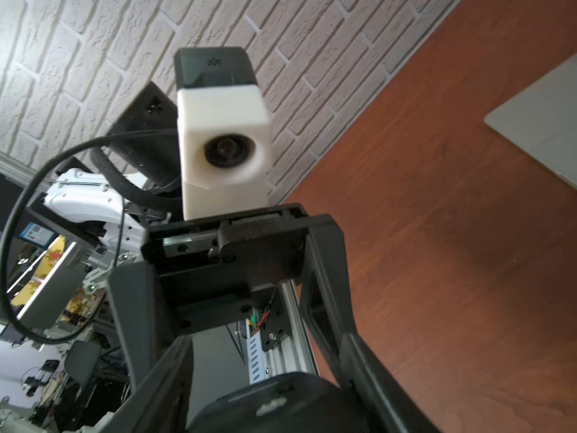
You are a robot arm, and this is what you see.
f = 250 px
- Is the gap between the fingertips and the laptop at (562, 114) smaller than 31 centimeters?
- no
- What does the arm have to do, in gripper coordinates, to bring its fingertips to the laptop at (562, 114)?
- right by 32.9 centimeters, then up by 5.5 centimeters, then forward by 23.6 centimeters
